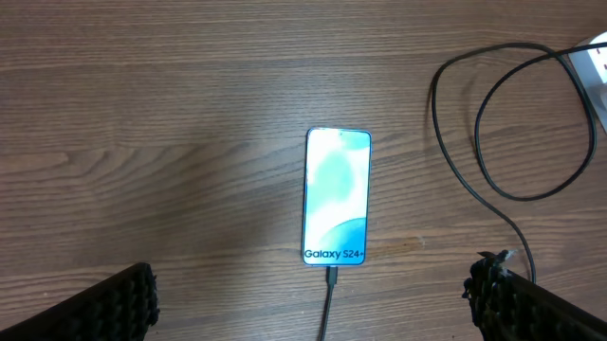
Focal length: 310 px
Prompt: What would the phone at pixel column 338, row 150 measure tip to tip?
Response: 15.7 centimeters

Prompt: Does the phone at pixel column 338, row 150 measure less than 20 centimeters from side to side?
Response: yes

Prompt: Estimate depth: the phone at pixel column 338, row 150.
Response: 35.3 centimeters

